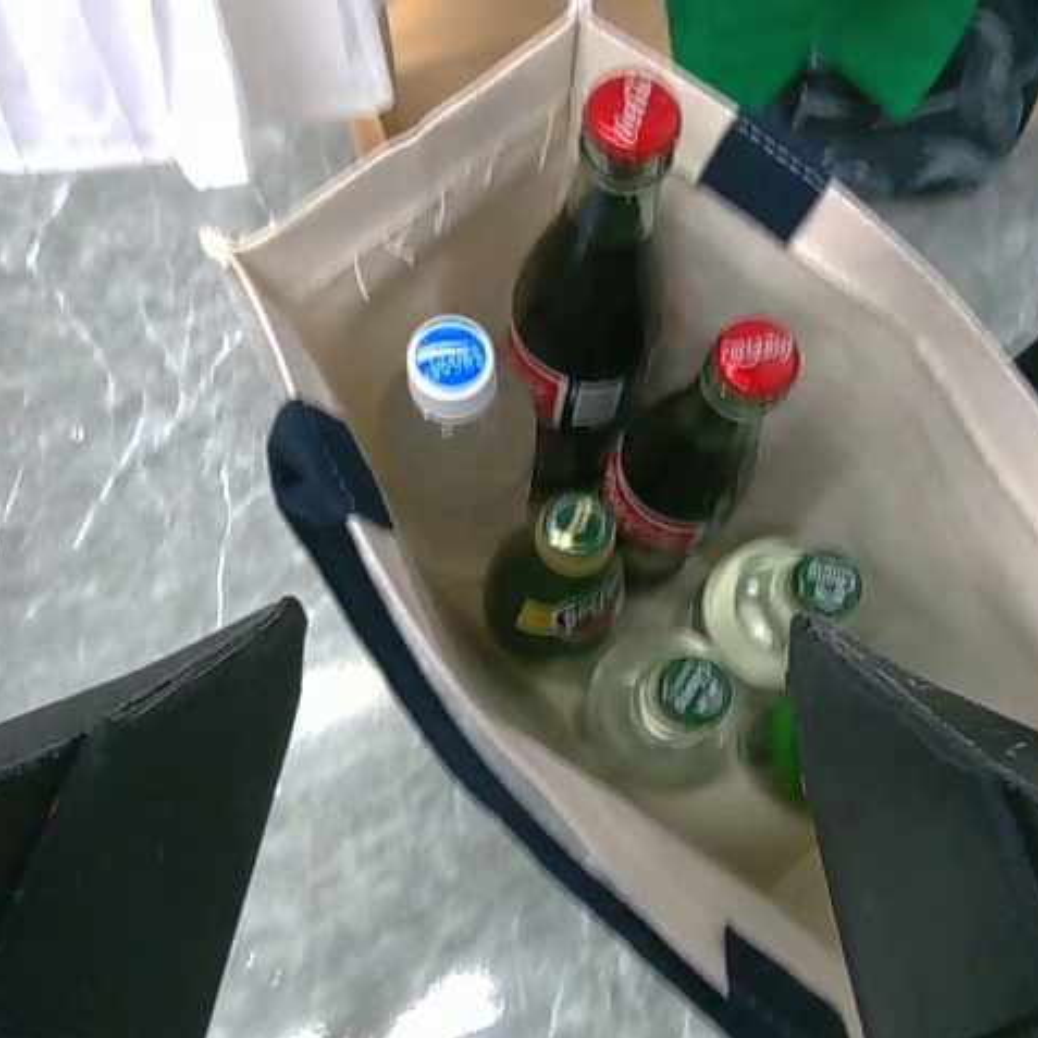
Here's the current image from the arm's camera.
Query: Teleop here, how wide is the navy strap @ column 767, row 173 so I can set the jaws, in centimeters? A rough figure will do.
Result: Around 4 centimeters across.
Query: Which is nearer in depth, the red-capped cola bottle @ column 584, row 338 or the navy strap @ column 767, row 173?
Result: It's the navy strap.
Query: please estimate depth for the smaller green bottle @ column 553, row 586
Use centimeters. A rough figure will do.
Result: Maybe 34 centimeters.
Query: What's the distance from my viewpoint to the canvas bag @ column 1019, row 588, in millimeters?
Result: 293 millimeters.
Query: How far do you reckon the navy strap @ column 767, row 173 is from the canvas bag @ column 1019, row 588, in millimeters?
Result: 165 millimeters
